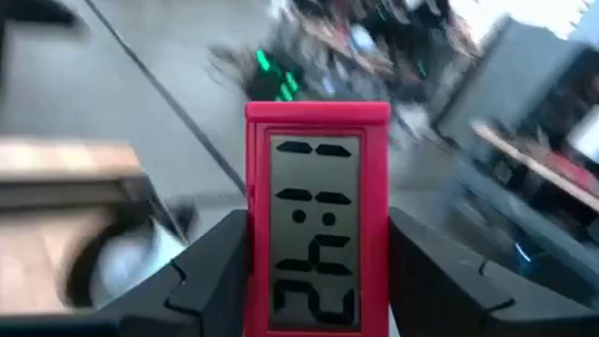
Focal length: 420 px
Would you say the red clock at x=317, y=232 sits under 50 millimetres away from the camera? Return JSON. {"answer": false}
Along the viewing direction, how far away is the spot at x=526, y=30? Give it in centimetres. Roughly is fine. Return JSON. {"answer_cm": 420}
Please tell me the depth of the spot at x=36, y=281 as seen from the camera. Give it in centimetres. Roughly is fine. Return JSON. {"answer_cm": 50}
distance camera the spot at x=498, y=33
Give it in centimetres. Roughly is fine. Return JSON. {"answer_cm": 433}
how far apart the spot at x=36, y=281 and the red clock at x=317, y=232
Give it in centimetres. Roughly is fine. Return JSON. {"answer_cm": 53}
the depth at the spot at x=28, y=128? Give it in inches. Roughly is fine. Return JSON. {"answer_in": 83}
